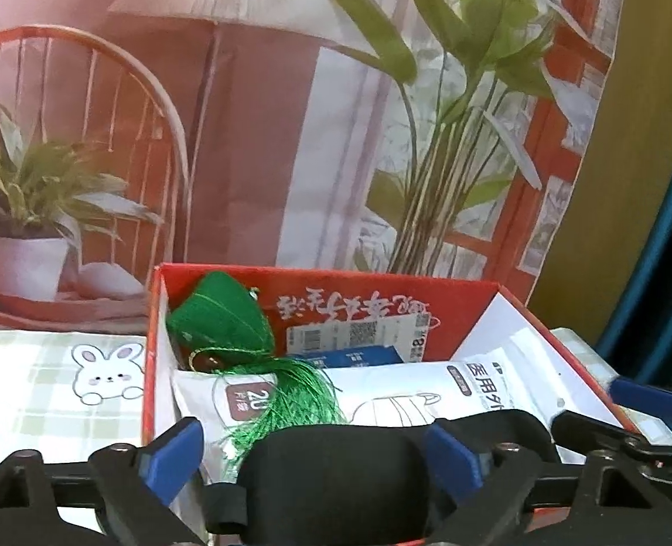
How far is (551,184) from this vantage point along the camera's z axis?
54.6cm

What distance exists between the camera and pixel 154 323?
23.7cm

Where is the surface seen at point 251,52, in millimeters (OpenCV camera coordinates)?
(-83, -229, 403)

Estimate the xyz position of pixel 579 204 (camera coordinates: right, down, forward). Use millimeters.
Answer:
(365, -111, 578)

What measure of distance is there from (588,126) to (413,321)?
402 mm

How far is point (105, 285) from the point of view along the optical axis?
48.4 centimetres

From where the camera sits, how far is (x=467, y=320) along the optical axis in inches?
15.69

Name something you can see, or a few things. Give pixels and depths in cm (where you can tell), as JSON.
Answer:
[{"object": "white mask packet", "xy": [439, 400], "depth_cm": 28.2}, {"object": "black eye mask", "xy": [334, 482]}, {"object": "green tasselled pouch", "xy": [222, 311], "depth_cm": 27.4}, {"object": "red box", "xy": [381, 287], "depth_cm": 35.4}]

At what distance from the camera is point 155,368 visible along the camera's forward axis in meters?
0.20

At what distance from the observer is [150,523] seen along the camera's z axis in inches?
2.44

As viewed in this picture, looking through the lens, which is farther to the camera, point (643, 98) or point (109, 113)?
point (643, 98)

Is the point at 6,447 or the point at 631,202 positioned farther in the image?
the point at 631,202

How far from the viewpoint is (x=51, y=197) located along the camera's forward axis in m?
0.42

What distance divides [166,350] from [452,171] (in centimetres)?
39.5

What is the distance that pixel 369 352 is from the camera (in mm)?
325

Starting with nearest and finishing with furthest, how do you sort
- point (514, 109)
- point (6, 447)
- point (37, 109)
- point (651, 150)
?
point (6, 447) → point (37, 109) → point (514, 109) → point (651, 150)

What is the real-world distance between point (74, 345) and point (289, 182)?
0.29 m

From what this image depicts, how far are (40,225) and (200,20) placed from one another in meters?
0.29
